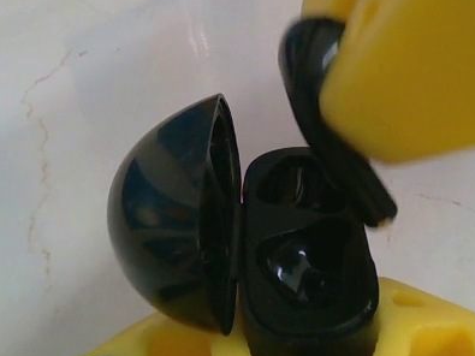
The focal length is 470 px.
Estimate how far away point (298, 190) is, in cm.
9.1
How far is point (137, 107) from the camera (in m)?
0.295
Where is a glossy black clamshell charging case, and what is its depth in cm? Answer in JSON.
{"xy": [195, 233], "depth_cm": 6.4}
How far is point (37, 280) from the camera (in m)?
0.192
